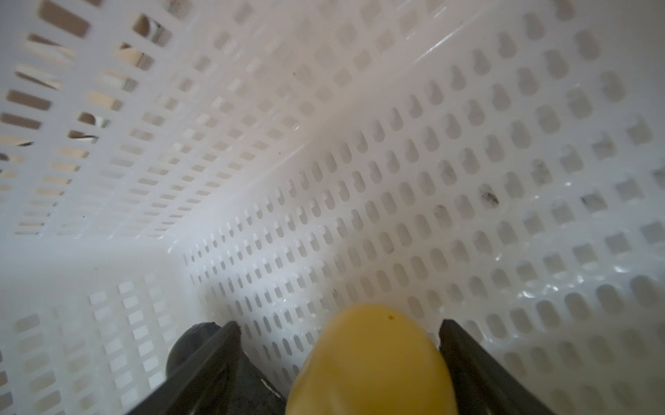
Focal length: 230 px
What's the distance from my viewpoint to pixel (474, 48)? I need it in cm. 9.4 cm.
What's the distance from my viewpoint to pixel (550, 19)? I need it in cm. 8.5 cm.
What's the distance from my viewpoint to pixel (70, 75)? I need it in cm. 6.9 cm.
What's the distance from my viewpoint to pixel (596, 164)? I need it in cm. 8.3 cm.
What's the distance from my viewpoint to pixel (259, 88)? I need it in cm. 9.3 cm.
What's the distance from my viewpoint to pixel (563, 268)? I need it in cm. 8.9 cm.
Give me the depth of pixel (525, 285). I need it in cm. 9.4 cm.
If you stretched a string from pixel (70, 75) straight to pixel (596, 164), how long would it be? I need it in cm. 17.2 cm.
